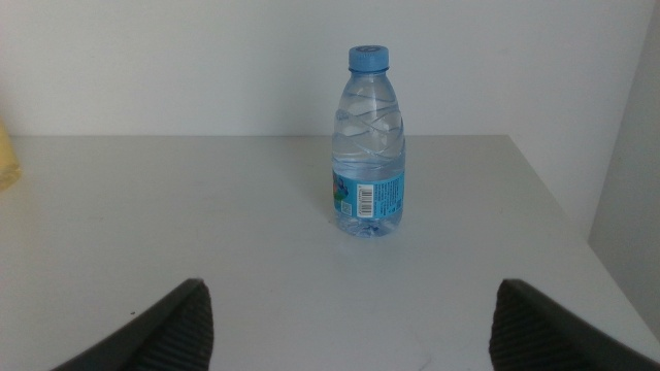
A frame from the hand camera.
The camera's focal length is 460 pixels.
Needed: the hand-frame displacement taking the fingertips to the cap. [millimetres]
Answer:
Right by 22 mm, then up by 44 mm, then forward by 260 mm.
side-to-side offset of the bottle seen at (367,137) from fingertips
[millimetres]
Answer:
Right by 24 mm.
How far forward until the jaws are level with the label (millimetres)?
Answer:
About 259 mm.
How far ahead along the tool axis is the bottle seen at (367,137) from the TCP (millimetres)?
Answer:
About 257 mm.
is the label more right than the gripper fingers
(yes/no)
Answer:
Yes.
